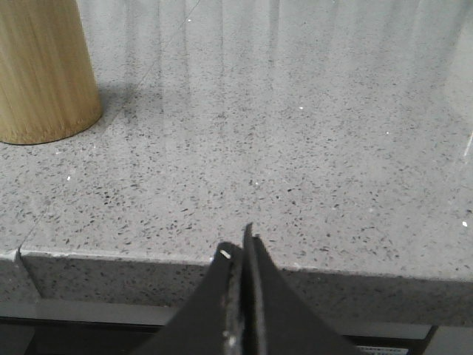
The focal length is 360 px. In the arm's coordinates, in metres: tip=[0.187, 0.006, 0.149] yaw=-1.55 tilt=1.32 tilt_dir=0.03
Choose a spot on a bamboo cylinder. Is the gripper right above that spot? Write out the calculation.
Bamboo cylinder: pixel (49, 103)
Where the gripper would land: (247, 342)
Offset right in the image ≈ -0.127 m
Offset up in the image ≈ 0.149 m
Image right, in the arm's axes = (cos(yaw), sin(yaw)) = (cos(-1.55), sin(-1.55)) = (0.021, -1.000)
Image up, in the arm's axes = (-sin(yaw), cos(yaw)) = (1.000, 0.021)
Move = offset right · image right + offset up · image up = -0.127 · (0.021, -1.000) + 0.149 · (1.000, 0.021) = (0.146, 0.130) m
Goal = tip + move = (0.187, 0.006) + (0.146, 0.130) = (0.333, 0.136) m
Length of the move = √(0.146² + 0.130²) = 0.195 m
Lined up (within 0.02 m)? 0.195 ≥ 0.02, so no
